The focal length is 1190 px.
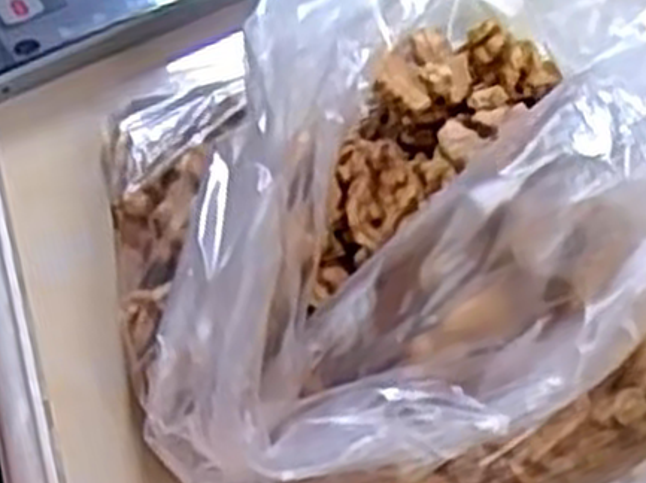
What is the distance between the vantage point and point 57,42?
0.38 metres

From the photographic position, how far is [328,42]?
0.29 meters

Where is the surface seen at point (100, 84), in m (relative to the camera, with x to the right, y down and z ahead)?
(-0.073, -0.052, 0.388)

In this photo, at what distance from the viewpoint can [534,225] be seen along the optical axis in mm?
279

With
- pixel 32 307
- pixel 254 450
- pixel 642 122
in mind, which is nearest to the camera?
pixel 254 450

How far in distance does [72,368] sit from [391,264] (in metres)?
0.09

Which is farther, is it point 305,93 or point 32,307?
point 32,307

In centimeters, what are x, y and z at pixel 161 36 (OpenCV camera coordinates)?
(-5.4, -6.9, 39.8)

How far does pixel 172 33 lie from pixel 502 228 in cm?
16.5

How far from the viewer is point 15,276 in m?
0.34

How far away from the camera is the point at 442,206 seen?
28.0 centimetres

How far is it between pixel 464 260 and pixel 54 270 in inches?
4.89

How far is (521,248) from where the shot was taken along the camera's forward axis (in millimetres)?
280

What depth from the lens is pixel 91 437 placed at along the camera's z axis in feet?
1.02

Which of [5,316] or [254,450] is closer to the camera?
[254,450]

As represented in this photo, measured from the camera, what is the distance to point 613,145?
0.28 m

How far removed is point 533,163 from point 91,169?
0.473 ft

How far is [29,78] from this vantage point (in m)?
0.38

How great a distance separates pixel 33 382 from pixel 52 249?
41 millimetres

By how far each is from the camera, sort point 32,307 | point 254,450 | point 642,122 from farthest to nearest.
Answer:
point 32,307 → point 642,122 → point 254,450

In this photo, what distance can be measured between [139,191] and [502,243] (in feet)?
0.34

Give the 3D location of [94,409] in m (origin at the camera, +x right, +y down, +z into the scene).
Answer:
(-0.060, 0.044, 0.312)

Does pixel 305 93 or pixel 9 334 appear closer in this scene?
pixel 305 93
